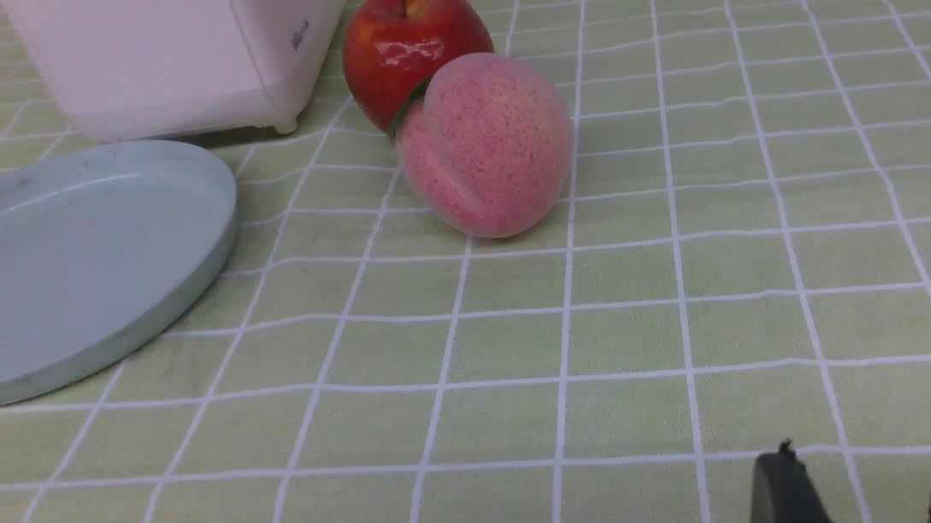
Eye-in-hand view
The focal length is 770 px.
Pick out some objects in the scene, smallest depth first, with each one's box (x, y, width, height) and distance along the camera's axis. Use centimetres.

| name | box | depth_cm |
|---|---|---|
| pink peach | [396, 53, 177, 185] | 32.7 |
| red apple | [343, 0, 151, 133] | 39.0 |
| gray plate | [0, 140, 237, 265] | 40.0 |
| white plastic container | [2, 0, 343, 143] | 41.3 |

